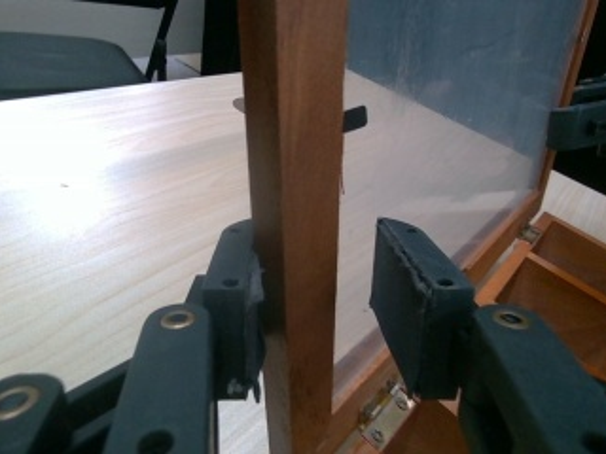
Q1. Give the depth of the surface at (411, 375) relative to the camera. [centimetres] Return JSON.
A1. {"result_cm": 7.8}

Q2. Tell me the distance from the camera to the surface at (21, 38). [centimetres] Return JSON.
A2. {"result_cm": 96.9}

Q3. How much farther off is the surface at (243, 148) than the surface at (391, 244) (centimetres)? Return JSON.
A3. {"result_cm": 27.2}

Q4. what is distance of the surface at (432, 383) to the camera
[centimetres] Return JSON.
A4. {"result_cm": 7.7}

